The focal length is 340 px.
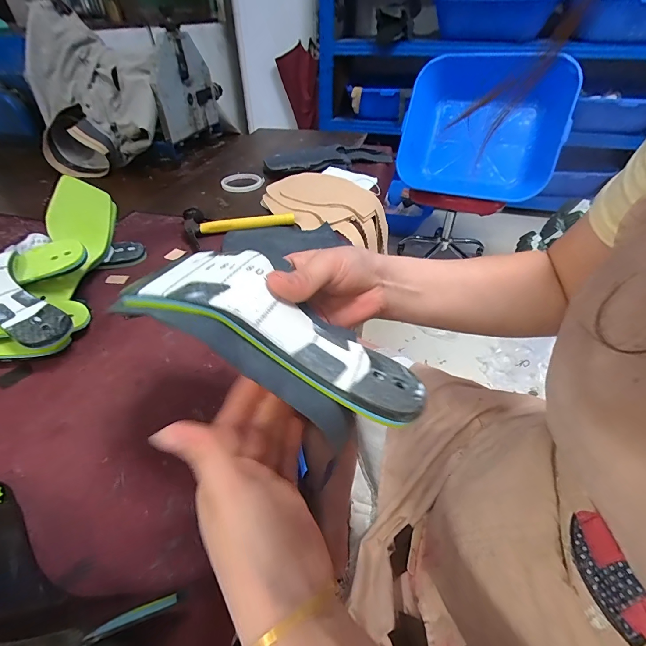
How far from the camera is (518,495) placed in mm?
260

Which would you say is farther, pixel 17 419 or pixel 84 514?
pixel 17 419

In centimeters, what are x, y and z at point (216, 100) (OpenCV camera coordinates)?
(-29.8, -62.3, 95.1)

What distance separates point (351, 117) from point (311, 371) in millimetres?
2244

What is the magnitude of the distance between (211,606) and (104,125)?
0.951m

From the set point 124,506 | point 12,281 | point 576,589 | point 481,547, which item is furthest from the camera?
point 12,281

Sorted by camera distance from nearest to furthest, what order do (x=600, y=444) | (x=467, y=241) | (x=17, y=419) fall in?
(x=600, y=444), (x=17, y=419), (x=467, y=241)

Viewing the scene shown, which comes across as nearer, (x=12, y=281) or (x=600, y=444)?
(x=600, y=444)

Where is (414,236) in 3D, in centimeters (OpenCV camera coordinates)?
(50.3, -47.3, 185.9)

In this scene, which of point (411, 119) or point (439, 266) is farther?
point (411, 119)

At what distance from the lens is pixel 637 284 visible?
0.165 metres

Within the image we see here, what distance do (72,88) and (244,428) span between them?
972 mm

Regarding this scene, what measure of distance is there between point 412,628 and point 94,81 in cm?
114.9

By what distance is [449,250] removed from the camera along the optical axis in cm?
170.4

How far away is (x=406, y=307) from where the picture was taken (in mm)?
295

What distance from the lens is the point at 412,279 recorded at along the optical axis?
0.289m

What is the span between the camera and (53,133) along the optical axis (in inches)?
30.56

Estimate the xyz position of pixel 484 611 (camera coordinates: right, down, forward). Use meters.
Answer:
(0.111, 0.198, 0.234)

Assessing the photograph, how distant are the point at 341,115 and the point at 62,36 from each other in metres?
1.517

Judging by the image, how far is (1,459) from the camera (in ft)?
1.022

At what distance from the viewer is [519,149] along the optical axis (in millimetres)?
1378

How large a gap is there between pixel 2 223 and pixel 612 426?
92.1 cm

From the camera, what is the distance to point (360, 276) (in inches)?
10.15
